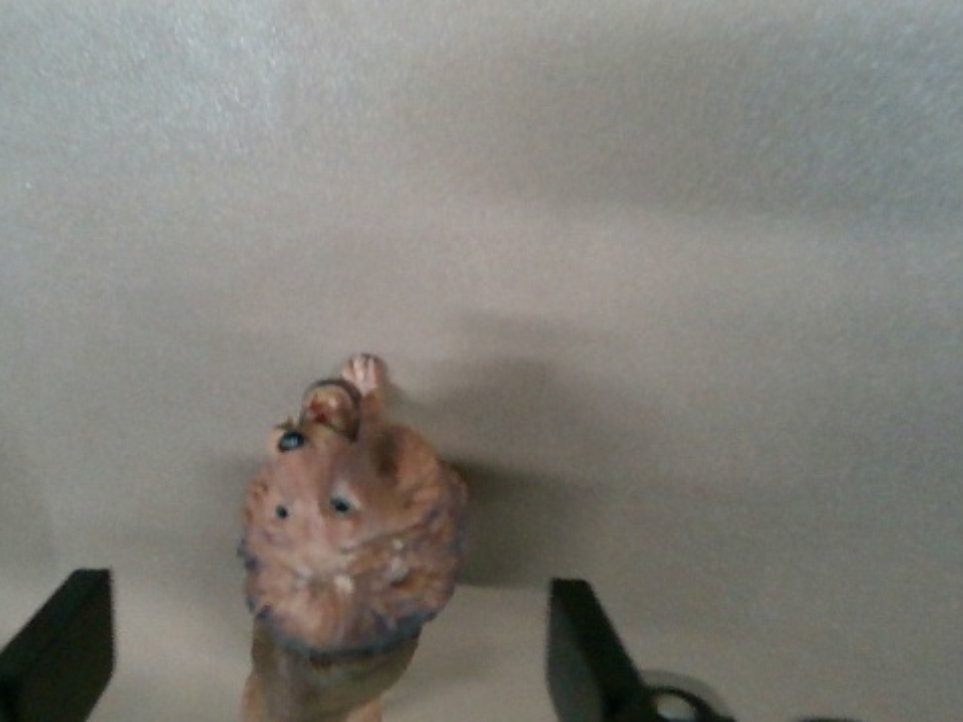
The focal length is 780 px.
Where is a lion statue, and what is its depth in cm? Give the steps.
Location: (338, 566)
Edge pixels: (275, 429), (416, 632)
Size in pixels = √((416 - 275)² + (632 - 429)²) = 247 px
Real size ≈ 3.7 cm
Depth = focal length × real size / size in pixels = 780 × 3.7 / 247 = 11.7 cm
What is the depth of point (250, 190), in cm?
16.2
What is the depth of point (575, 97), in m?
0.145
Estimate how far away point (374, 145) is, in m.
0.154
